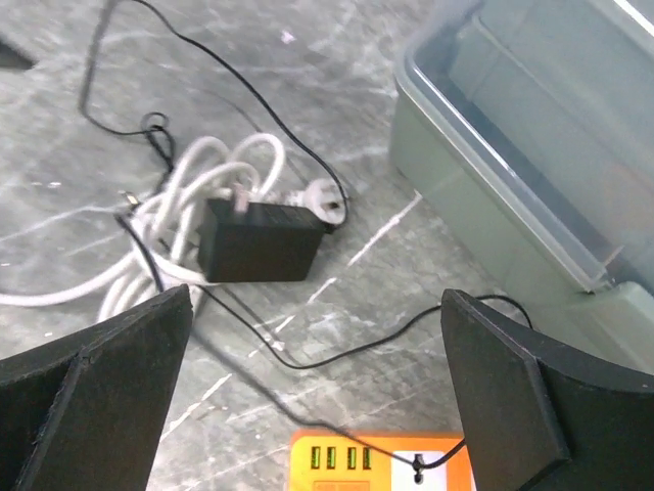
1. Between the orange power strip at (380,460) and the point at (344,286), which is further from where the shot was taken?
The point at (344,286).
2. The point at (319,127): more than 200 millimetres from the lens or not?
Yes.
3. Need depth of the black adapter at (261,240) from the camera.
Around 274 millimetres.
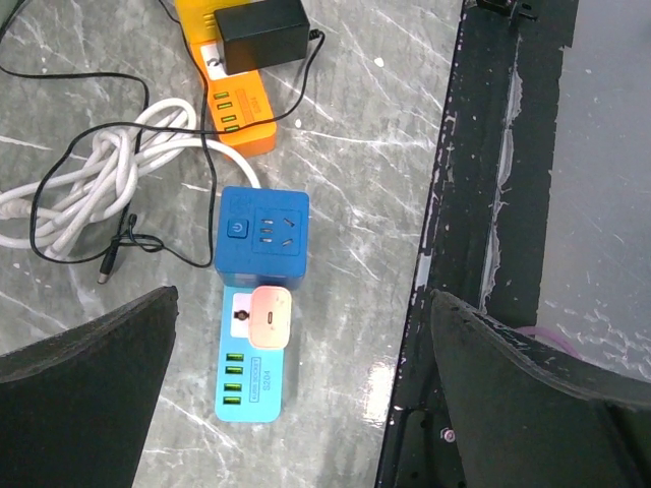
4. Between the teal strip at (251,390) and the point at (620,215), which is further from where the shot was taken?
The point at (620,215).
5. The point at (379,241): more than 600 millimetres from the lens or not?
No.
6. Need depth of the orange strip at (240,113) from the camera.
Around 364 millimetres.
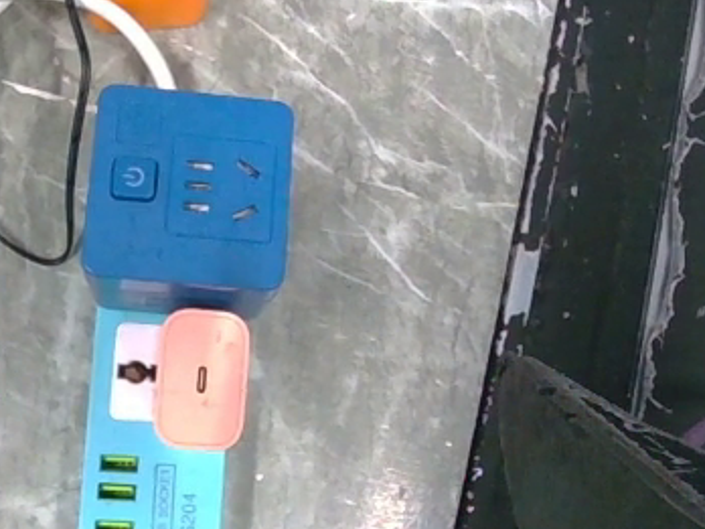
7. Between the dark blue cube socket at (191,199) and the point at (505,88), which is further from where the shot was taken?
The point at (505,88).
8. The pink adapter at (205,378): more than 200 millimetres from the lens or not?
Yes.
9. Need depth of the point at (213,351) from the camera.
Around 266 millimetres.
